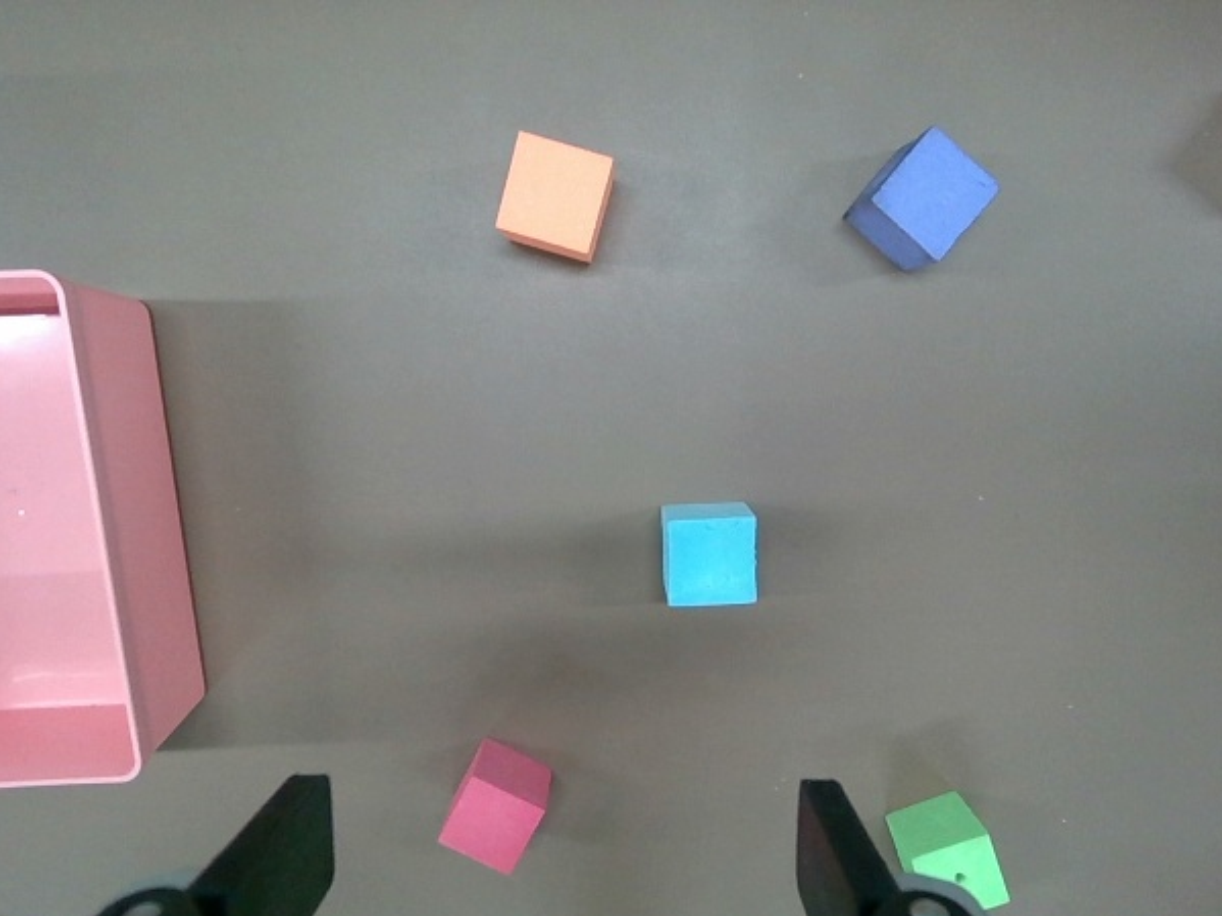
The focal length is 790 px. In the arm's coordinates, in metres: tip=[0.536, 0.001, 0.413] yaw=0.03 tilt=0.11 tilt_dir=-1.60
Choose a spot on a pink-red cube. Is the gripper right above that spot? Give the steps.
Pink-red cube: at (500, 800)
Going straight down, the gripper lands at: (608, 467)
Error right in the image ~ -0.079 m
Error up in the image ~ -0.226 m
Image right, in the arm's axes = (cos(yaw), sin(yaw)) = (cos(0.03), sin(0.03)) = (1.000, 0.030)
Image up, in the arm's axes = (-sin(yaw), cos(yaw)) = (-0.030, 1.000)
Move = error right * image right + error up * image up = -0.079 * (1.000, 0.030) + (-0.226) * (-0.030, 1.000) = (-0.072, -0.228) m
New position = tip + move = (0.536, 0.001) + (-0.072, -0.228) = (0.464, -0.227) m
Length of the move = sqrt((-0.072)**2 + (-0.228)**2) = 0.239 m
Lined up (within 0.02 m)? 0.239 >= 0.02, so no
